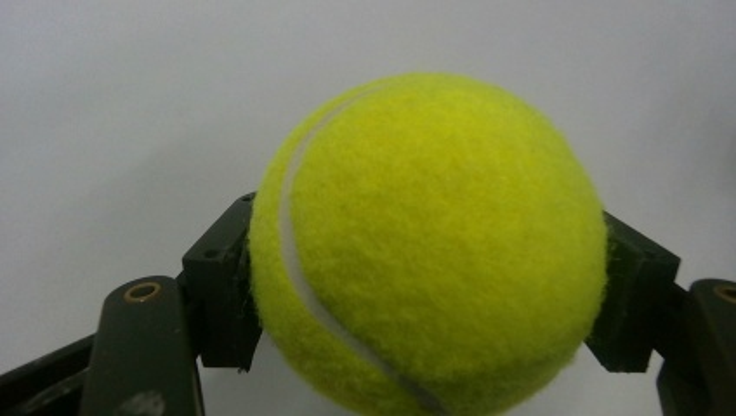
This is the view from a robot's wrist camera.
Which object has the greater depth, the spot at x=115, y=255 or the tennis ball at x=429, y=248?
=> spot at x=115, y=255
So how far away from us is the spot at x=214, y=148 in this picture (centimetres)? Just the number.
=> 14.8
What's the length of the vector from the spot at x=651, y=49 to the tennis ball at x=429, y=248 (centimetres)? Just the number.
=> 27.2
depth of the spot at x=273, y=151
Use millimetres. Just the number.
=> 153
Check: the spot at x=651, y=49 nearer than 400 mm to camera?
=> Yes
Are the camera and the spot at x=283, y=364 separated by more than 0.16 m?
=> No
